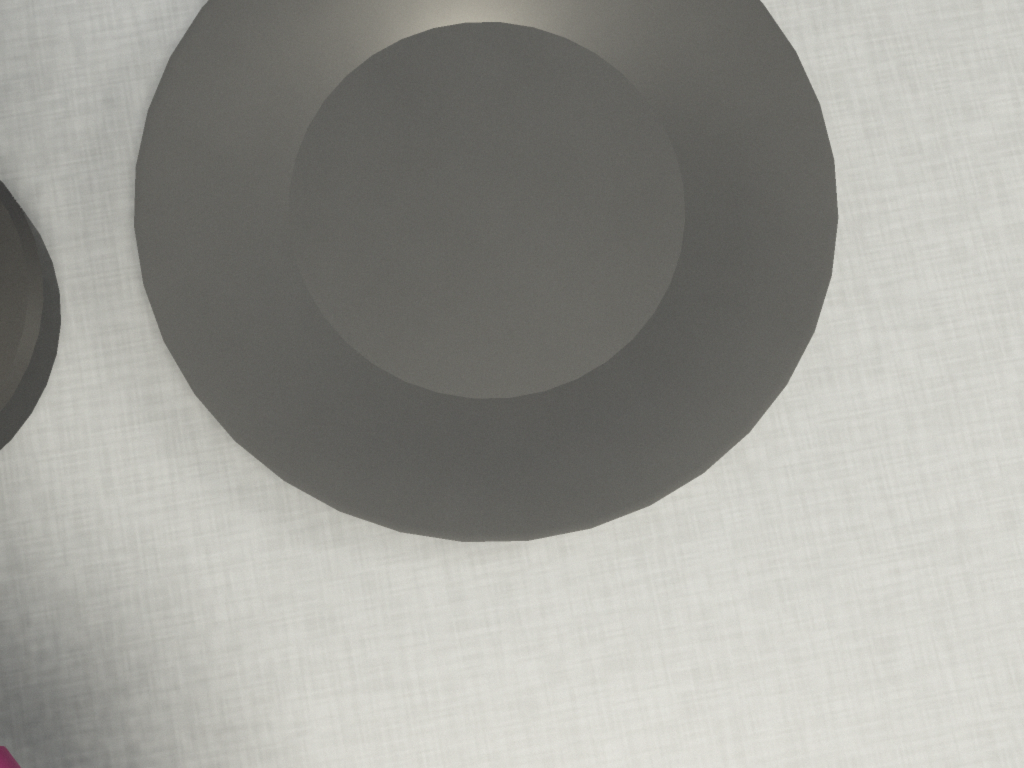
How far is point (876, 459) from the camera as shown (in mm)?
608

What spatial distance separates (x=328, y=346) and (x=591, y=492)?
0.345 ft

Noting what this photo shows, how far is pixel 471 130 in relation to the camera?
2.057ft

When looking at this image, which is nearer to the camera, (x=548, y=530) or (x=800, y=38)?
(x=548, y=530)

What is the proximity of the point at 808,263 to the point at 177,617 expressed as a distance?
0.818ft

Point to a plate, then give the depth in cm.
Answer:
[486, 247], 61.7 cm

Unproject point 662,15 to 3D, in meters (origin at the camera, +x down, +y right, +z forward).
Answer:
(-0.134, 0.055, 0.632)

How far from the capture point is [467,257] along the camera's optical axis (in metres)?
0.616

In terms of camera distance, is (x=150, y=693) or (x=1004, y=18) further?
(x=1004, y=18)

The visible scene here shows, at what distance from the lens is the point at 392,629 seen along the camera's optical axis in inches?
23.20

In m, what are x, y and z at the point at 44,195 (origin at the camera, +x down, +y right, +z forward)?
(-0.067, -0.167, 0.620)

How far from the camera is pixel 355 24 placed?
63.1 centimetres

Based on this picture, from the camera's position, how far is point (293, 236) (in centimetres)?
61.6

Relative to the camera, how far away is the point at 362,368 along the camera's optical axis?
0.604m

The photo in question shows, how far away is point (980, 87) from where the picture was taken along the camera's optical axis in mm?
642

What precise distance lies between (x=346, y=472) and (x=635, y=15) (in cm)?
19.8

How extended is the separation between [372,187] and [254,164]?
4.3cm
